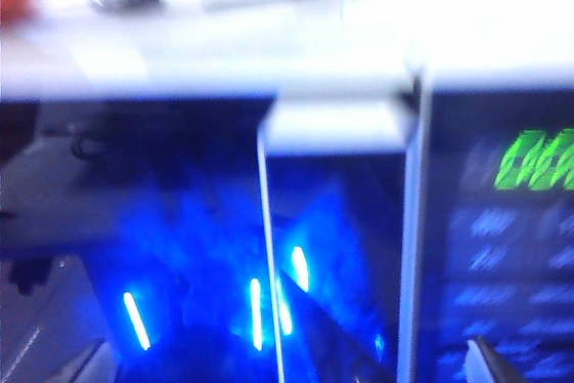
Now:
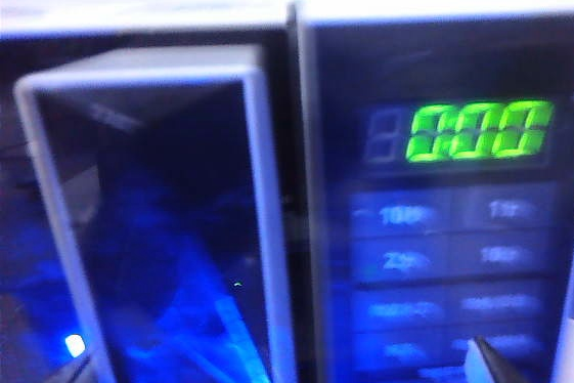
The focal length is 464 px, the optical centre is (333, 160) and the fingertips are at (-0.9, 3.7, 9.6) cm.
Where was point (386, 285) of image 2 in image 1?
[471, 279]
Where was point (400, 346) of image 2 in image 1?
[479, 324]
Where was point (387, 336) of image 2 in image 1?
[468, 317]
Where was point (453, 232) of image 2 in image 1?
[528, 242]
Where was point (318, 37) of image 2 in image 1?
[437, 101]
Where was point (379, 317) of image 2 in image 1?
[463, 303]
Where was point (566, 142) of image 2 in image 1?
out of view
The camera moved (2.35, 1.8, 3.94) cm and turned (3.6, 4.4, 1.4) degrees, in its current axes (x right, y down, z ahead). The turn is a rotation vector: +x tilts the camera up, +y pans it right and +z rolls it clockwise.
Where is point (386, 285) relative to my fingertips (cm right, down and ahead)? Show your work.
Match in image 1: (471, 279)
Lens distortion: small
Without the rotation = (471, 279) rotated by (-3.6, -4.4, -1.4) degrees = (438, 305)
Parallax in x = 438 - 386 = 52 px
Pixels from centre = 438 - 333 = 105 px
Depth = (focal length * move right - pixels from centre * move ahead) / parallax = (464 * 2.35 - 105 * 3.94) / 52 = (1090.4 - 413.7) / 52 = 676.7 / 52 = 13.0 cm
Right of the camera = (x - centre x) * depth / focal length = (386 - 333) * 13.0 / 464 = 1.5 cm
Down from the camera = (y - centre y) * depth / focal length = (285 - 160) * 13.0 / 464 = 3.5 cm
From the fingertips = (right, down, depth) - fingertips = (1.5, 3.5, 13.0) - (-0.9, 3.7, 9.6) = (2.4, -0.2, 3.4) cm
Is that point where the fingertips would close? no
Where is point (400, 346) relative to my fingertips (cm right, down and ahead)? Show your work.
Match in image 1: (479, 324)
Lens distortion: small
Without the rotation = (479, 324) rotated by (-3.6, -4.4, -1.4) degrees = (448, 350)
Parallax in x = 448 - 400 = 48 px
Pixels from centre = 448 - 333 = 115 px
Depth = (focal length * move right - pixels from centre * move ahead) / parallax = (464 * 2.35 - 115 * 3.94) / 48 = (1090.4 - 453.1) / 48 = 637.3 / 48 = 13.3 cm
Right of the camera = (x - centre x) * depth / focal length = (400 - 333) * 13.3 / 464 = 1.9 cm
Down from the camera = (y - centre y) * depth / focal length = (346 - 160) * 13.3 / 464 = 5.3 cm
From the fingertips = (right, down, depth) - fingertips = (1.9, 5.3, 13.3) - (-0.9, 3.7, 9.6) = (2.8, 1.6, 3.7) cm
Is that point where the fingertips would close? no
